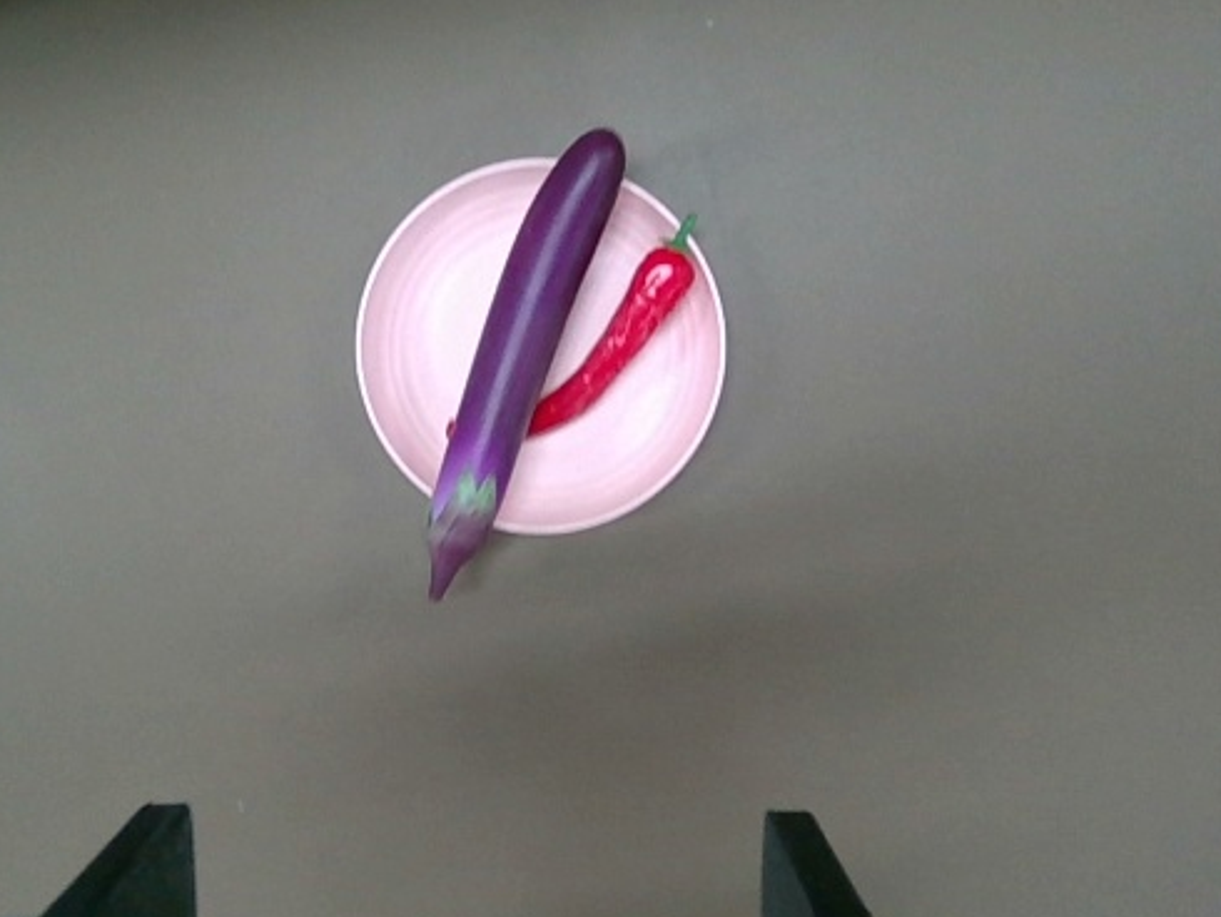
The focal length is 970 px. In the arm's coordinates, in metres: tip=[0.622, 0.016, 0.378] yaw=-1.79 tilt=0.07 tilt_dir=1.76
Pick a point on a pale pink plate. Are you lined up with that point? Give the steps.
Pale pink plate: pixel (589, 472)
Spot straight below the gripper: (572, 498)
Offset right in the image: about 0.009 m
Offset up in the image: about 0.013 m
Image right, in the arm's axes = (cos(yaw), sin(yaw)) = (cos(-1.79), sin(-1.79)) = (-0.217, -0.976)
Image up, in the arm's axes = (-sin(yaw), cos(yaw)) = (0.976, -0.217)
Move = offset right * image right + offset up * image up = 0.009 * (-0.217, -0.976) + 0.013 * (0.976, -0.217) = (0.011, -0.012) m
New position = tip + move = (0.622, 0.016) + (0.011, -0.012) = (0.633, 0.004) m
Length of the move = sqrt(0.011^2 + (-0.012)^2) = 0.016 m
Lined up (within 0.02 m)? 0.016 < 0.02, so yes
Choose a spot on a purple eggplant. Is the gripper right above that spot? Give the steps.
Purple eggplant: pixel (561, 230)
Spot straight below the gripper: (572, 498)
Offset right in the image: about -0.001 m
Offset up in the image: about 0.140 m
Image right, in the arm's axes = (cos(yaw), sin(yaw)) = (cos(-1.79), sin(-1.79)) = (-0.217, -0.976)
Image up, in the arm's axes = (-sin(yaw), cos(yaw)) = (0.976, -0.217)
Move = offset right * image right + offset up * image up = -0.001 * (-0.217, -0.976) + 0.140 * (0.976, -0.217) = (0.137, -0.029) m
New position = tip + move = (0.622, 0.016) + (0.137, -0.029) = (0.759, -0.013) m
Length of the move = sqrt(0.137^2 + (-0.029)^2) = 0.140 m
Lined up (within 0.02 m)? 0.140 >= 0.02, so no
